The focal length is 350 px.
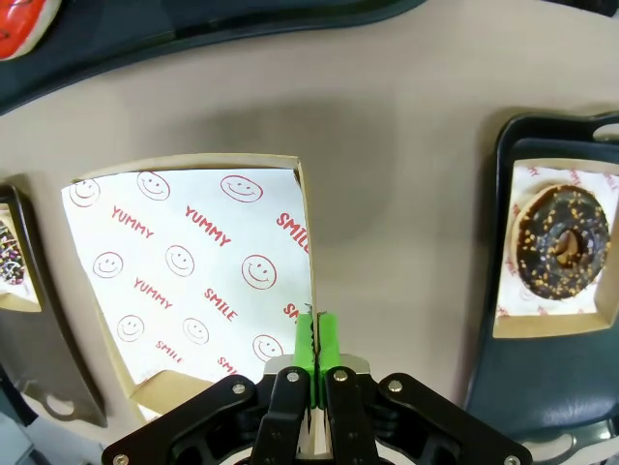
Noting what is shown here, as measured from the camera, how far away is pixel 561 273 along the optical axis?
22.3 centimetres

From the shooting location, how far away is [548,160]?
206 mm

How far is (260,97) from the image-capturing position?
26.1 centimetres

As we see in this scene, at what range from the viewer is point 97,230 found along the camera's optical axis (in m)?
0.155

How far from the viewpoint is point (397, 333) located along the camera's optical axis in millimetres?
311

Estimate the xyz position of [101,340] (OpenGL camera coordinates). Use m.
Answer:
(-0.271, -0.130, -0.386)

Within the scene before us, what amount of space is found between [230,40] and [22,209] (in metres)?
0.304

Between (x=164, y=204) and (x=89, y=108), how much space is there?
0.791ft

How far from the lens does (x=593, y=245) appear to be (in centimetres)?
21.3

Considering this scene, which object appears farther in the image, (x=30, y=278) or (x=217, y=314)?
(x=30, y=278)

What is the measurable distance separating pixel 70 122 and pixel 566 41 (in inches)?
18.78

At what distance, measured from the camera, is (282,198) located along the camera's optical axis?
13.5 centimetres

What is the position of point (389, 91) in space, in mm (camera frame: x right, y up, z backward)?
(60, 112, -245)

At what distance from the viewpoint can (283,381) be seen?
10.0cm

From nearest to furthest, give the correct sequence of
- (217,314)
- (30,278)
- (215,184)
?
(215,184) → (217,314) → (30,278)

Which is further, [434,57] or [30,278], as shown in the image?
[30,278]

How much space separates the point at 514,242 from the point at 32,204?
50.9cm

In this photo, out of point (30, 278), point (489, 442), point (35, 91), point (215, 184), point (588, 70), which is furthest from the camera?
point (30, 278)

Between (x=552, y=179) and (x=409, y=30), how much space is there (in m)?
0.155

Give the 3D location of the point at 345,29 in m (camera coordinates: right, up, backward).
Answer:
(0.027, 0.160, -0.233)

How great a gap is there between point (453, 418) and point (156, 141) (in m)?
0.304

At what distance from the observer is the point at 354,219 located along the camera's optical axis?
0.926 feet

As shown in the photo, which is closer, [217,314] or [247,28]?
[217,314]
